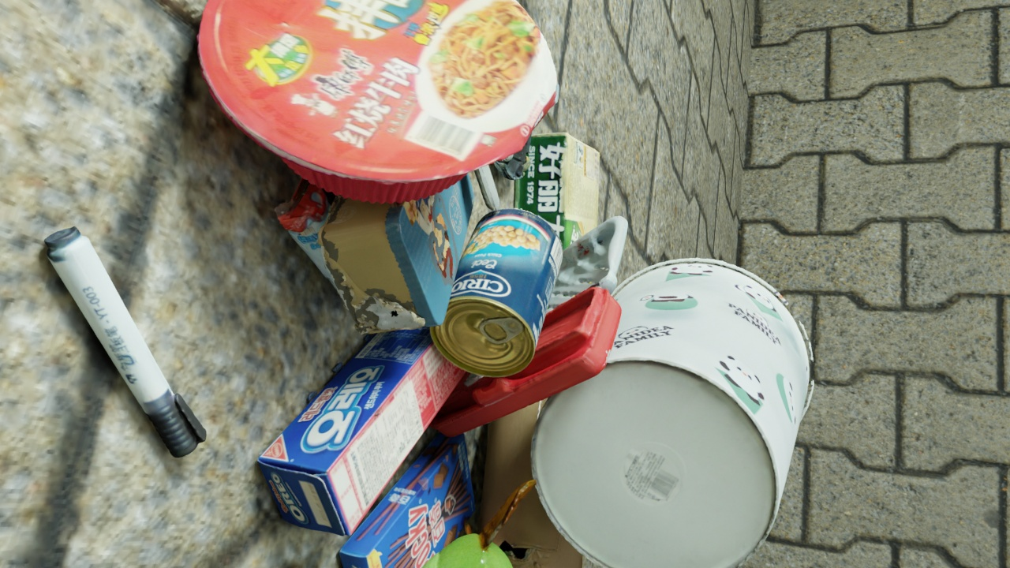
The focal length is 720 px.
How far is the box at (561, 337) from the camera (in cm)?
60.0
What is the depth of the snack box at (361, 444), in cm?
51.4
